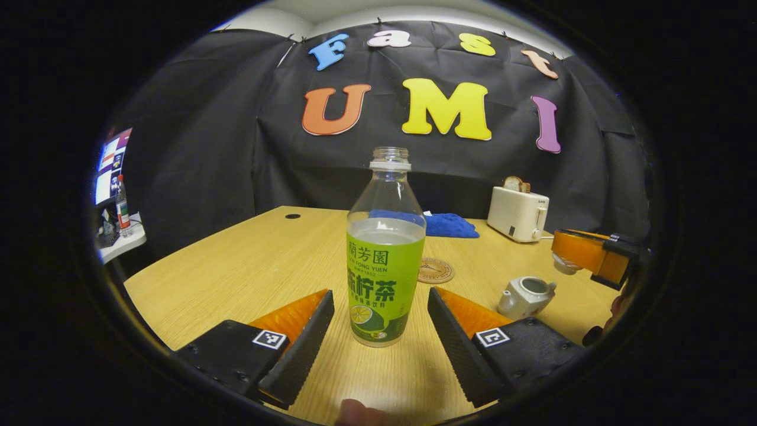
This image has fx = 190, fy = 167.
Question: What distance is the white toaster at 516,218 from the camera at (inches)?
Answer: It's about 17.0 inches away.

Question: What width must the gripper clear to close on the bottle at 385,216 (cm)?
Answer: Just about 5.2 centimetres.

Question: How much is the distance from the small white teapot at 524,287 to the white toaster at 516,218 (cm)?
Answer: ~36.6 centimetres

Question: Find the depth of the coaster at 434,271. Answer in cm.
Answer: Roughly 30.4 centimetres from the viewpoint.

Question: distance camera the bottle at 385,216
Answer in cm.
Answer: About 11.6 centimetres.

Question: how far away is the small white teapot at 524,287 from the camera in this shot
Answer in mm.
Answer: 155 millimetres from the camera.

